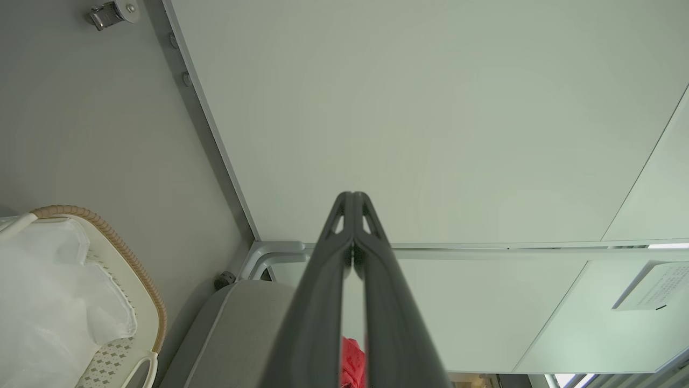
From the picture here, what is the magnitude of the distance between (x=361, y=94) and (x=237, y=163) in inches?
16.07

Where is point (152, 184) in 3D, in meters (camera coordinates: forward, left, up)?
(0.582, 0.436, -0.002)

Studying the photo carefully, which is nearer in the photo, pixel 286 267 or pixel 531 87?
pixel 531 87

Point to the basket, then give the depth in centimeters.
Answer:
[128, 258], 36.8 centimeters

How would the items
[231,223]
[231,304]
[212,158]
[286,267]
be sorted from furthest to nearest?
[286,267]
[231,223]
[212,158]
[231,304]

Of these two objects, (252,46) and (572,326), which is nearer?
(252,46)

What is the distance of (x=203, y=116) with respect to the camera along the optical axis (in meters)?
0.76

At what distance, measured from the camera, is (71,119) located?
1.377 feet

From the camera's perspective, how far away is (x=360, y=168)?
73.3 cm

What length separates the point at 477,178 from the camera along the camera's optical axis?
707 millimetres

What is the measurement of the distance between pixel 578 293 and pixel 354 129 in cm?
104.1

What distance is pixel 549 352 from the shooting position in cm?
120.4

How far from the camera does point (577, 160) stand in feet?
2.10

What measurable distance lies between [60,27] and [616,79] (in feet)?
3.44

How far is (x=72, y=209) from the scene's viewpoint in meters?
0.30

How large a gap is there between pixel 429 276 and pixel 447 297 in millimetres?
154

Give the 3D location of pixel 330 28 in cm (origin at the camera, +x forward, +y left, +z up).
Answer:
(54.0, 3.0, 32.4)

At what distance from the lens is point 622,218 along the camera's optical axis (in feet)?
2.37
